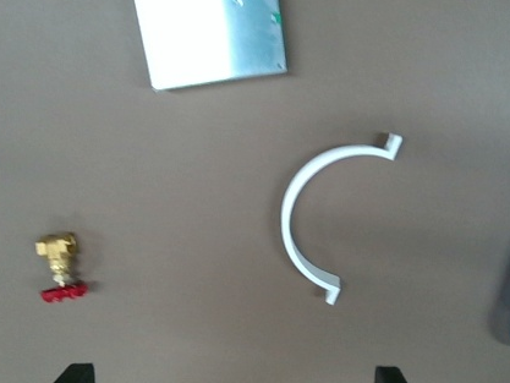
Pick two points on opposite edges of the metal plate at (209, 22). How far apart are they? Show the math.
True span ~ 13.1 cm
Edge pixels: (142, 34), (280, 15)
Span in pixels = sqrt((280 - 142)**2 + (34 - 15)**2) = 139 px
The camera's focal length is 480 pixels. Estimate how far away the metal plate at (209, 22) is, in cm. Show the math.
Distance = focal length * true span / span in pixels = 480 * 13.1 / 139 = 45.2 cm
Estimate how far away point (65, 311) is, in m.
0.572
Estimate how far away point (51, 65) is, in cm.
49.2
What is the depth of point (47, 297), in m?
0.535
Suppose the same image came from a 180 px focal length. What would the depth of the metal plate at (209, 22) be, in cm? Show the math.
Distance = focal length * true span / span in pixels = 180 * 13.1 / 139 = 17.0 cm
